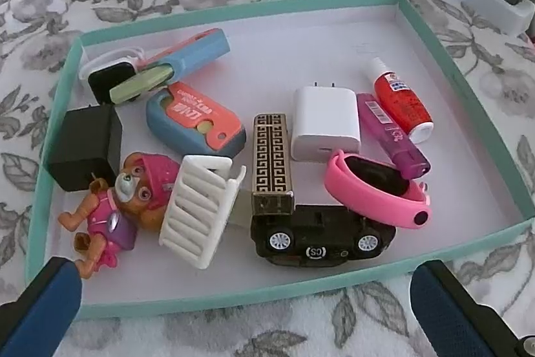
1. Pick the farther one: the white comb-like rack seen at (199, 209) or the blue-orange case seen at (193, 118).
I think the blue-orange case.
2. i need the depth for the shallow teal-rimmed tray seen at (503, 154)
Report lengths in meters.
I'd say 0.216 meters.
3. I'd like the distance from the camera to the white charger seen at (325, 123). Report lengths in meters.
Its depth is about 0.235 meters.
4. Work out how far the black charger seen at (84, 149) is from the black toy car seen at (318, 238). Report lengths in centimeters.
Around 15.0 centimeters.
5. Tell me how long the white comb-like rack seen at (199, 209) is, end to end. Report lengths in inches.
Looks like 2.2 inches.
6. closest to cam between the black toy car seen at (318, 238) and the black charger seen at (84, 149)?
The black toy car is nearer the lens.
